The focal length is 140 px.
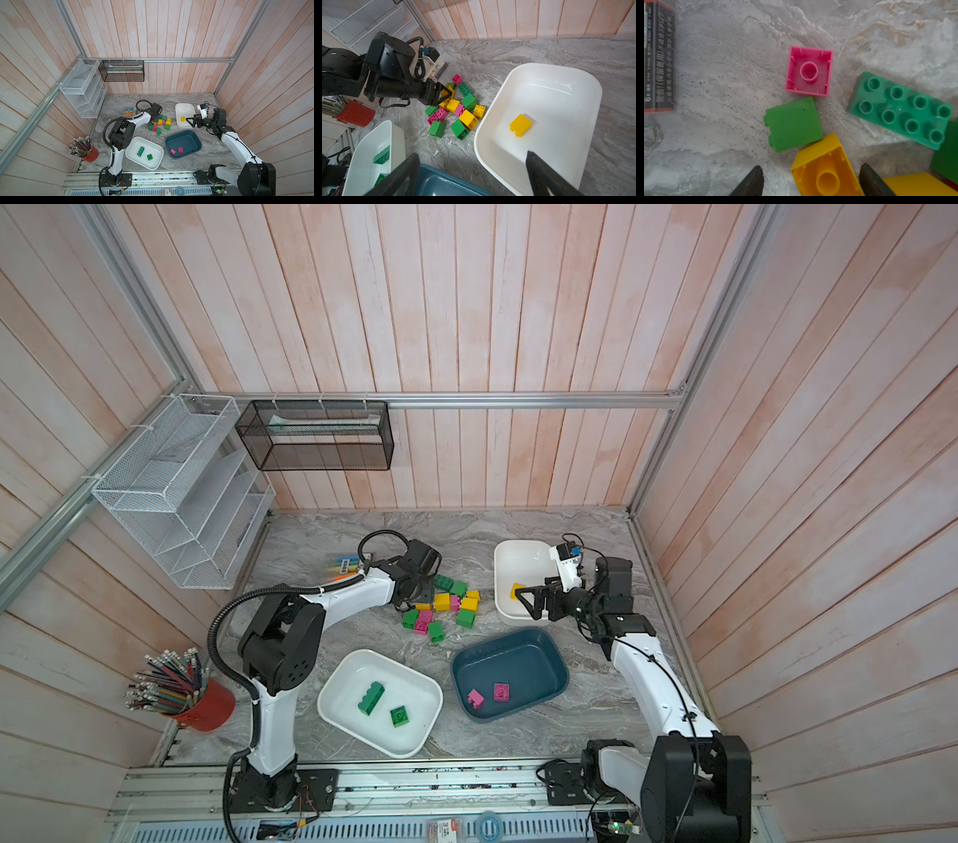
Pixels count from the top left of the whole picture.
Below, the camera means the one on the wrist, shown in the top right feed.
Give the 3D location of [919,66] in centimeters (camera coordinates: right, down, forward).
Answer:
(9.9, -2.5, 11.4)

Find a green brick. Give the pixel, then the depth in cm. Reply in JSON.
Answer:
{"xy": [794, 123], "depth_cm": 11.2}

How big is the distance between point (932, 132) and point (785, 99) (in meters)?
0.111

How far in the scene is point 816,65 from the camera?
0.111 m

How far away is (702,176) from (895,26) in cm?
20.9

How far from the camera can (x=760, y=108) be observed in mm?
132

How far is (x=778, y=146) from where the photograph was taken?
0.372ft

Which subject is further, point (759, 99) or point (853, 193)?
point (759, 99)

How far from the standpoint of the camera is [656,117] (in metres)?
0.146

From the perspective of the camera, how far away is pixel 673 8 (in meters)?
0.148

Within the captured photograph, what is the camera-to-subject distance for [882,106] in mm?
100

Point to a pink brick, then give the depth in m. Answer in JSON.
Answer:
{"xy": [809, 71], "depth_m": 0.111}

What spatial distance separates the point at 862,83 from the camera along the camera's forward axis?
0.334 ft

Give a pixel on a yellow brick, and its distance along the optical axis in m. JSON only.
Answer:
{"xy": [827, 180], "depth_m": 0.084}

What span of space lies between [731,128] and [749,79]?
0.044 metres

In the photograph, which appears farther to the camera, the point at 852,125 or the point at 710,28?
the point at 710,28

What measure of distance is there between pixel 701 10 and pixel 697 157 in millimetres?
130

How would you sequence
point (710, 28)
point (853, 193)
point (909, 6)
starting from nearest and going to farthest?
point (853, 193) < point (909, 6) < point (710, 28)

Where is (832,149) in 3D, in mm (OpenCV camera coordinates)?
(18, 27, 82)

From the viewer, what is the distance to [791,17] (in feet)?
0.429
